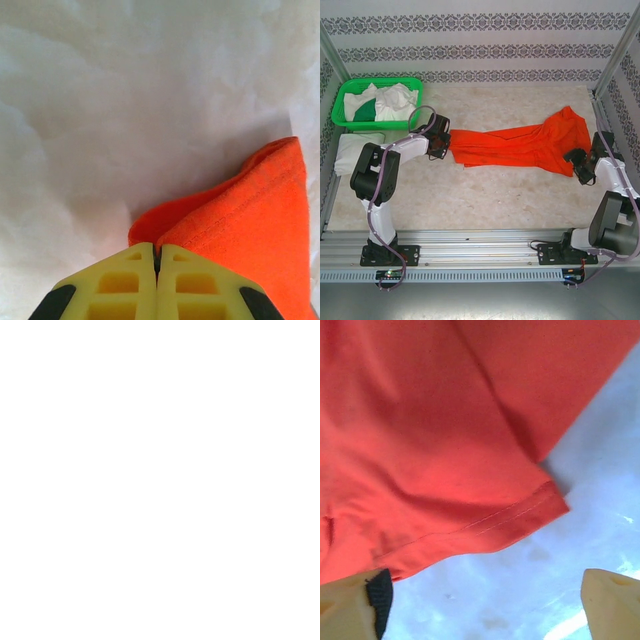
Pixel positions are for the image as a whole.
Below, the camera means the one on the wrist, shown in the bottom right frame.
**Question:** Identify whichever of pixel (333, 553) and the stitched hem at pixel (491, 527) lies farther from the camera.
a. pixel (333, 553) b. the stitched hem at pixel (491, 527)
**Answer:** a.

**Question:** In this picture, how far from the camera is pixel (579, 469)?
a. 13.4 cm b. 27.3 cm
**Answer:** a.

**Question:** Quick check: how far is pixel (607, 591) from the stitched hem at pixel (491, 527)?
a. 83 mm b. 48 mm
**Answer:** a.

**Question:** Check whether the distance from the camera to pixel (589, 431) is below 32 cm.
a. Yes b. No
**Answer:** a.

